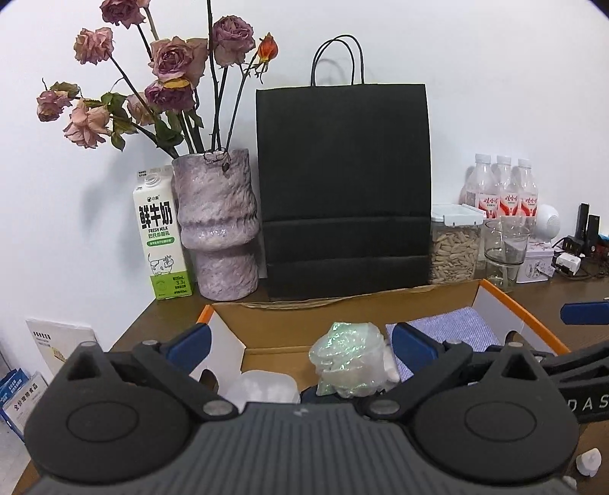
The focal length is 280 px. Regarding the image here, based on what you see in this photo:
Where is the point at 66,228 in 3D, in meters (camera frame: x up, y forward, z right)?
(0.067, 0.544, -0.607)

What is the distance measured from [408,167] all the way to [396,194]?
0.04 metres

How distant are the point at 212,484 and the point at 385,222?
16.03 inches

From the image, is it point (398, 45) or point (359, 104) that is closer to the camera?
point (359, 104)

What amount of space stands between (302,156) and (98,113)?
300mm

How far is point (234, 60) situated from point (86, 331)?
0.81 m

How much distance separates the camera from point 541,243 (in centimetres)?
42.0

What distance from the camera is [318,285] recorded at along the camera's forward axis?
0.44m

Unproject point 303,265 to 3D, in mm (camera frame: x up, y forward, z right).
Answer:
(-17, 433, 2)

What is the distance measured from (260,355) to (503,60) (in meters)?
0.73

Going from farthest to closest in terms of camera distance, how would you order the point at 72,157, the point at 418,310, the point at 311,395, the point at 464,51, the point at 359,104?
1. the point at 72,157
2. the point at 464,51
3. the point at 359,104
4. the point at 418,310
5. the point at 311,395

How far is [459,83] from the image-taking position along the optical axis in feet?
1.39

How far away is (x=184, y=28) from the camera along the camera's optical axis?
396 millimetres

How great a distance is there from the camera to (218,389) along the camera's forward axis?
232 mm

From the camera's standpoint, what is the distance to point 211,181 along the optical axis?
0.38 metres

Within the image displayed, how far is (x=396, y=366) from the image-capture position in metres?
0.22

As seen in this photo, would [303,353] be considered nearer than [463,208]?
Yes

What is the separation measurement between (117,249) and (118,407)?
638 mm

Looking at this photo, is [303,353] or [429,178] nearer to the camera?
[303,353]

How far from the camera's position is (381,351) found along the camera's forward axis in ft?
0.67

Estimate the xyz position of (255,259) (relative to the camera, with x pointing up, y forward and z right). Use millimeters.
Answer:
(-9, 494, -81)

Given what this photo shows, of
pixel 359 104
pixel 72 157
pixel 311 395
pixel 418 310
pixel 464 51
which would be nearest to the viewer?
pixel 311 395

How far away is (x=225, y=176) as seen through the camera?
392mm
